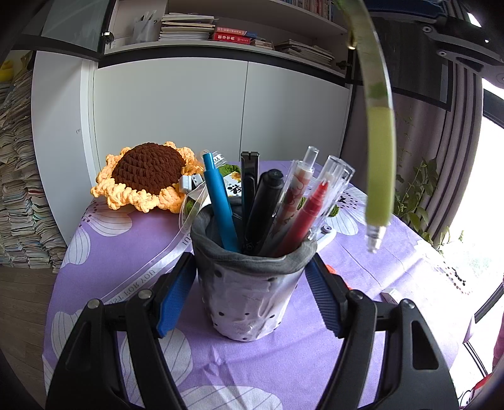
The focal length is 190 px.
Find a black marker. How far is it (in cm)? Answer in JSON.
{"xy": [270, 187], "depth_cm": 9.4}
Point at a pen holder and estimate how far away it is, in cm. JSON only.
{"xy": [247, 292], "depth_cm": 8.9}
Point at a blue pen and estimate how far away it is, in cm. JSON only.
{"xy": [214, 180], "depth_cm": 11.1}
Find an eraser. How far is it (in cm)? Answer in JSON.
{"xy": [184, 183], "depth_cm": 25.8}
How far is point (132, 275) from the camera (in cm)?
16.7
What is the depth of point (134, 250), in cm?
19.9
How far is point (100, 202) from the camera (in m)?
0.267
